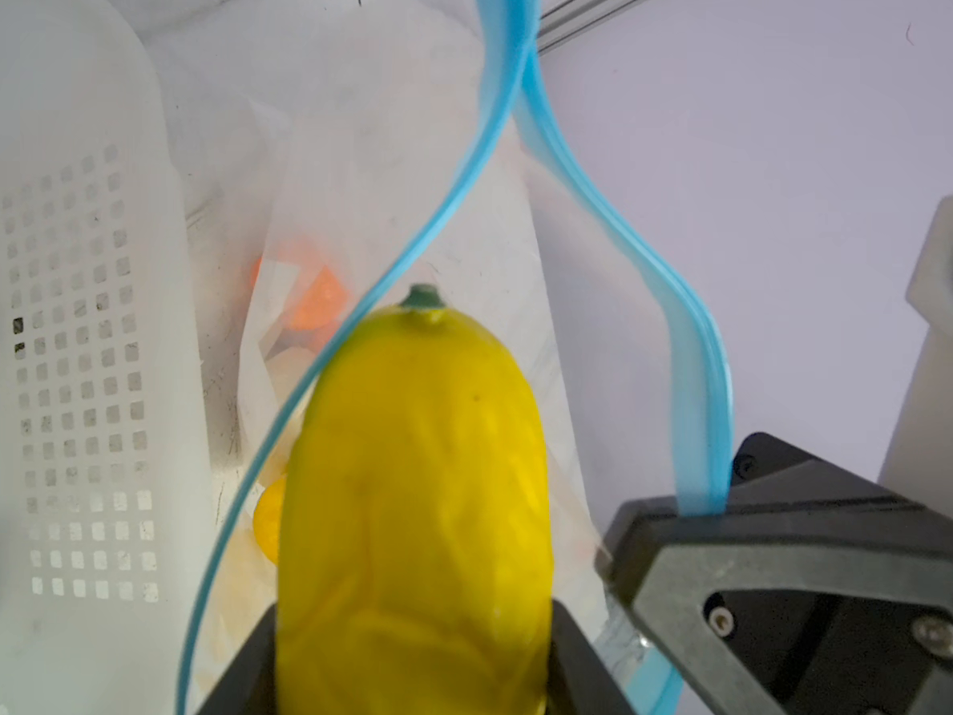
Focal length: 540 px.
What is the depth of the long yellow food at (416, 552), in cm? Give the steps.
True size ≈ 3.9 cm
Opposite edges: (272, 561), (551, 545)
Apparent size = sqrt((551 - 272)^2 + (561 - 545)^2) = 279 px
Distance = focal length * true size / apparent size = 540 * 3.9 / 279 = 7.5 cm
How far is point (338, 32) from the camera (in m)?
0.458
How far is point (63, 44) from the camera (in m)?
0.199
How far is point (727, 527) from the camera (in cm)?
10.5
